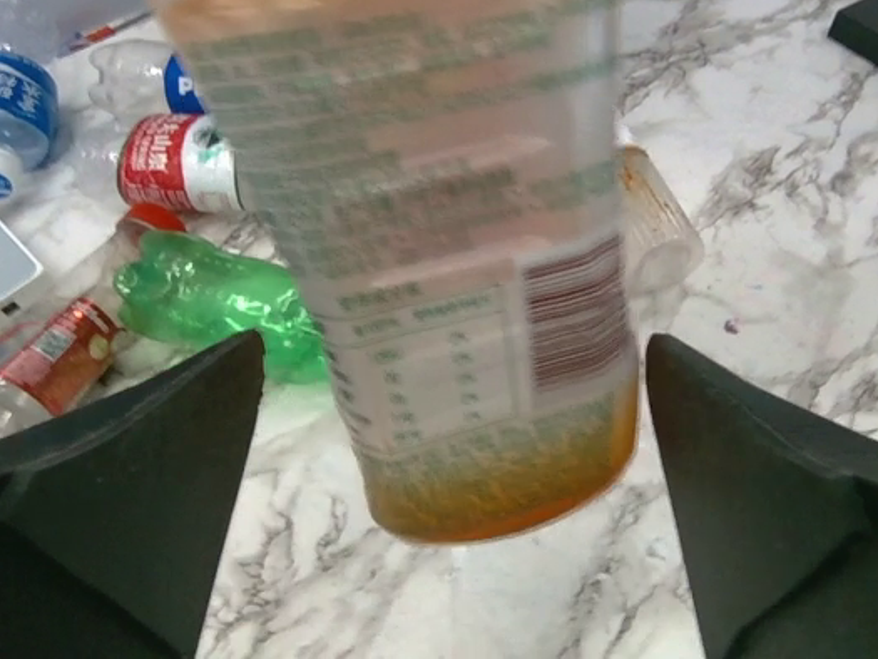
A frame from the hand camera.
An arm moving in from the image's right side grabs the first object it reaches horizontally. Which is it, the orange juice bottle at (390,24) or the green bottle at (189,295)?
The orange juice bottle.

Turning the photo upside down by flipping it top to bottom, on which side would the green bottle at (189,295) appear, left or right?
Left.

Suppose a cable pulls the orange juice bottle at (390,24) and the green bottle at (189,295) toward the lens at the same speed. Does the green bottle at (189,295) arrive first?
No.

